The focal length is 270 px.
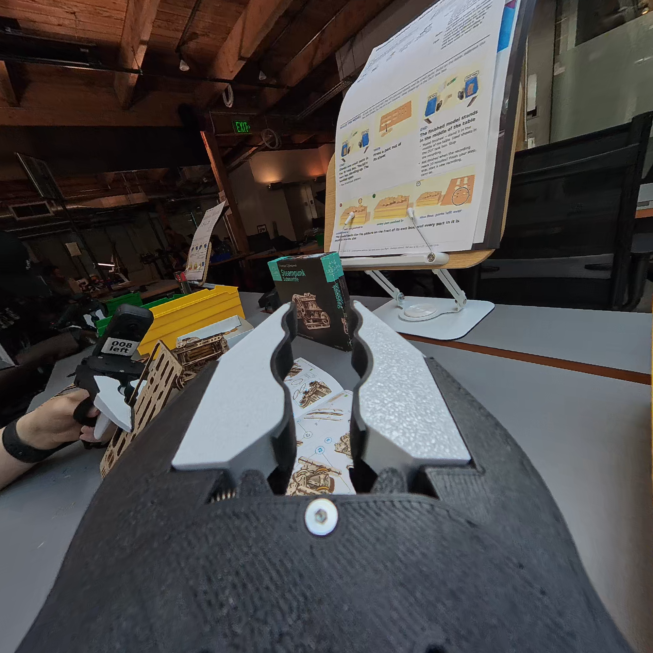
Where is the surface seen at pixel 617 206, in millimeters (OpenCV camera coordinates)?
(880, -362, 828)

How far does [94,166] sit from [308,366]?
5.450 m

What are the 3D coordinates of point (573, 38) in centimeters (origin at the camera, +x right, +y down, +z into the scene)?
(231.4, -270.3, 256.9)

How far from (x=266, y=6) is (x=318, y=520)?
469.5cm

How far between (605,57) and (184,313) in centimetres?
405.7

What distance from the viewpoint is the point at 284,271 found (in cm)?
52.7

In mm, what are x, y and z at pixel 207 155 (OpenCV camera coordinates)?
(-2162, -3108, 4982)

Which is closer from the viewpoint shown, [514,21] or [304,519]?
[304,519]

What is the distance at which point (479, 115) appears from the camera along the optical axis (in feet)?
1.091

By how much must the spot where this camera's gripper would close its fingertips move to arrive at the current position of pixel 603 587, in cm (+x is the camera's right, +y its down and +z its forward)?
(15.7, 16.0, 0.1)

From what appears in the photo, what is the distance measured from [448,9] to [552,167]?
0.684m

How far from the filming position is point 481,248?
1.117 ft

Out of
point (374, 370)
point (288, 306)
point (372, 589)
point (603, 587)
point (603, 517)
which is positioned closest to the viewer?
point (372, 589)

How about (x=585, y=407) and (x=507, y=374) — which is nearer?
(x=585, y=407)

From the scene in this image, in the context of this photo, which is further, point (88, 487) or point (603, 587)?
point (88, 487)

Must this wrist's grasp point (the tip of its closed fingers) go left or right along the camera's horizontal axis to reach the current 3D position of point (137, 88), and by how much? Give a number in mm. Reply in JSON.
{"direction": "left", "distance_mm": 2755}

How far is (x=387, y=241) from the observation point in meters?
0.451

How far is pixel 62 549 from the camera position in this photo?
266 mm

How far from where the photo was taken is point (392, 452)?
0.066 meters

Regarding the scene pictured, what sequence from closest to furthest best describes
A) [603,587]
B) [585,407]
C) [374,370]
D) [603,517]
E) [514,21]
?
[374,370] → [603,587] → [603,517] → [585,407] → [514,21]

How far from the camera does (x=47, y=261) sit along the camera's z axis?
15.364 feet

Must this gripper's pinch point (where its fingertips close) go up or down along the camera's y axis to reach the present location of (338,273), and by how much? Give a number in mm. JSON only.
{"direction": "up", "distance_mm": 74}

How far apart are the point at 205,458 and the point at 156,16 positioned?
491.3cm

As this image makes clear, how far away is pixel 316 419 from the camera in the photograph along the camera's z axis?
0.331 meters

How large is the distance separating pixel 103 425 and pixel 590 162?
125.9 cm

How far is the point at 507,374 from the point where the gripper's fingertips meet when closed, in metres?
0.294

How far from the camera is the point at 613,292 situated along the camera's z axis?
934mm
